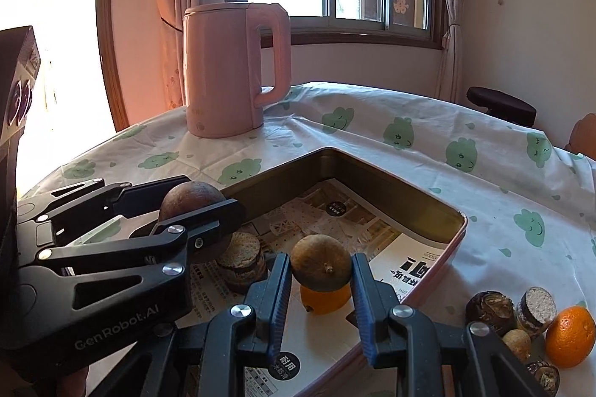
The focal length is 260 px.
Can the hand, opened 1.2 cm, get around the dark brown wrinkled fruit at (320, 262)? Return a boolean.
False
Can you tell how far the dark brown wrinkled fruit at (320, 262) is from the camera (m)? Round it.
Roughly 0.11 m
